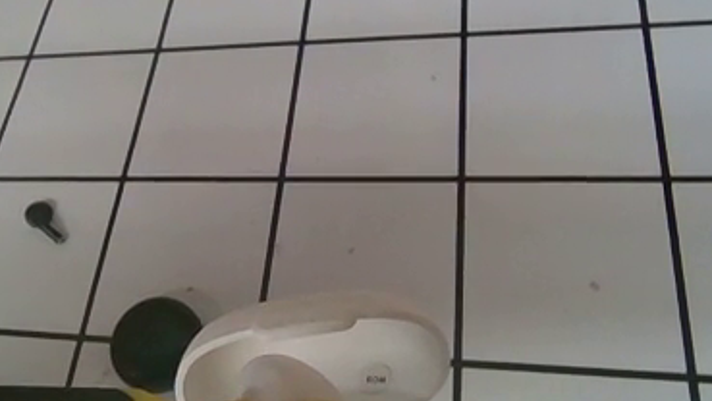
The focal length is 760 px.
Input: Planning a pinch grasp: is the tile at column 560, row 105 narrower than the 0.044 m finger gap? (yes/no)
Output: No.
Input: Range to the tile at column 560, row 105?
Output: 0.415 m.
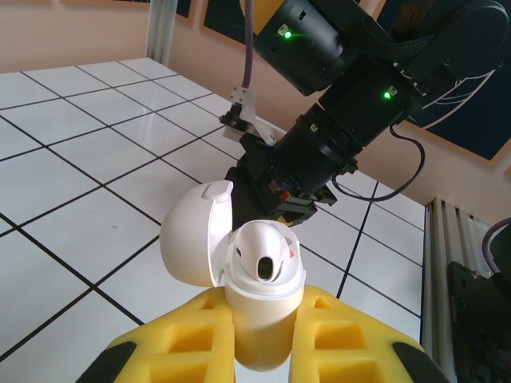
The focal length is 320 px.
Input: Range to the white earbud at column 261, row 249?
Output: 0.074 m.
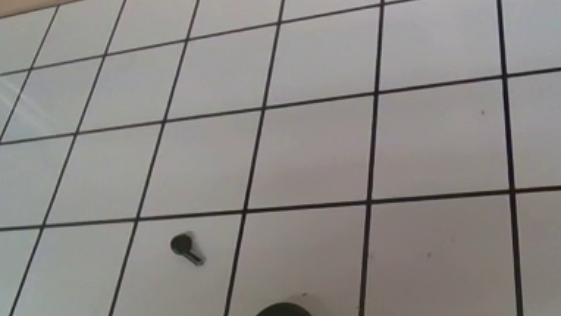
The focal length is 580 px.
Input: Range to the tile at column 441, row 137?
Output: 0.428 m.
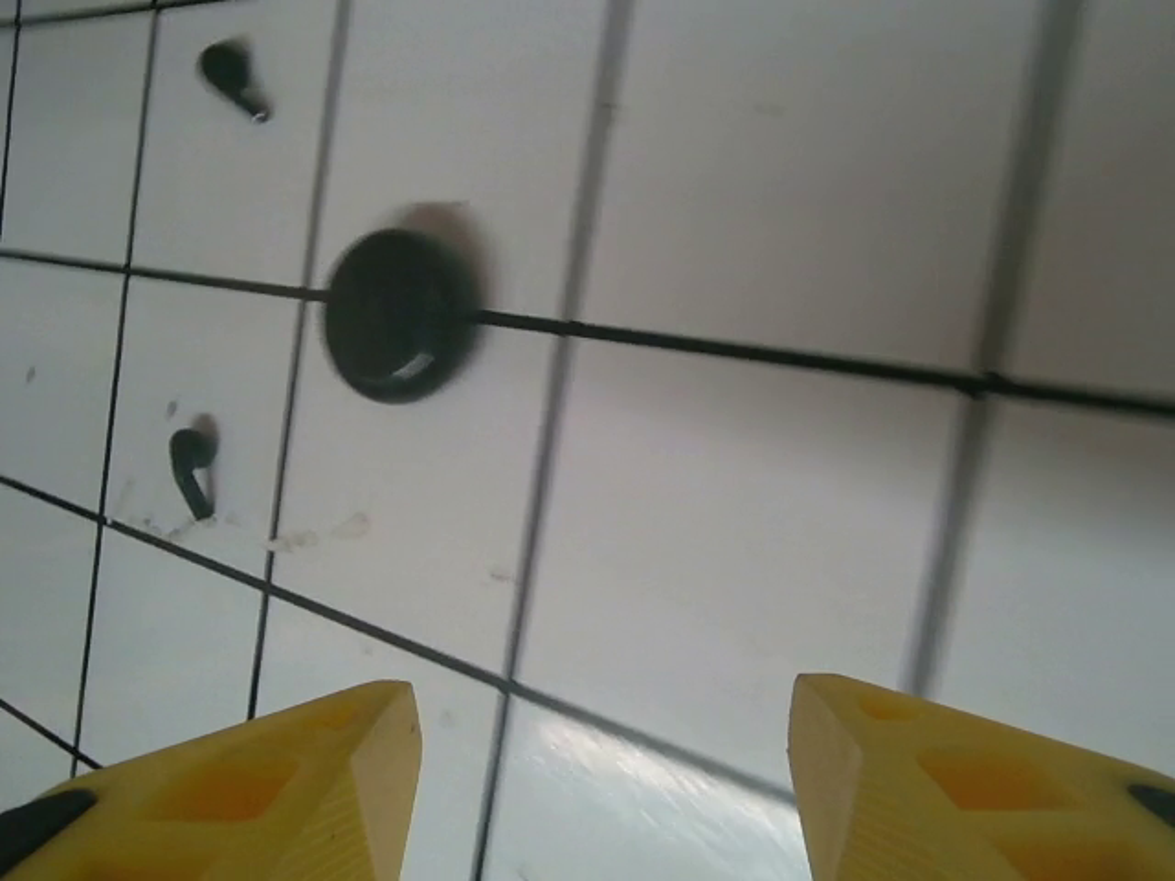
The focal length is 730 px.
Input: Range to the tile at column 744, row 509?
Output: 0.171 m.
